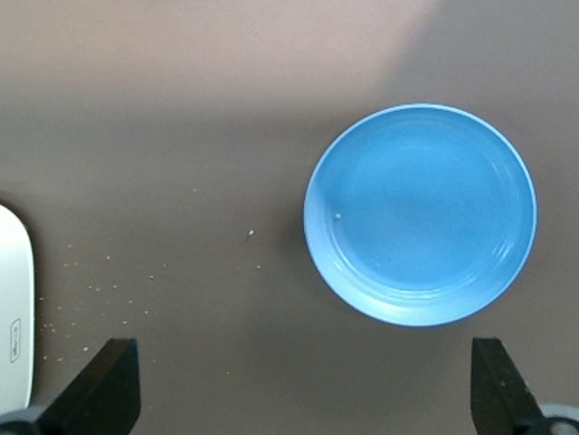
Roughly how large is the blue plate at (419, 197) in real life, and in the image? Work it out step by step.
Actual size: about 19.8 cm
Edge pixels: (304, 215), (536, 215)
Size in the image = 536 - 304 = 232 px
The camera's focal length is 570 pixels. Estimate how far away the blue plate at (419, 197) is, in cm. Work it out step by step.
Depth = focal length * actual size / size in the image = 570 * 19.8 / 232 = 48.6 cm
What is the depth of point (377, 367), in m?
0.534
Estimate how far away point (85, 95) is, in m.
0.491
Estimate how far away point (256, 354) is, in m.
0.532
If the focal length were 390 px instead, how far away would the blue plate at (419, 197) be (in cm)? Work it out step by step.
Depth = focal length * actual size / size in the image = 390 * 19.8 / 232 = 33.3 cm
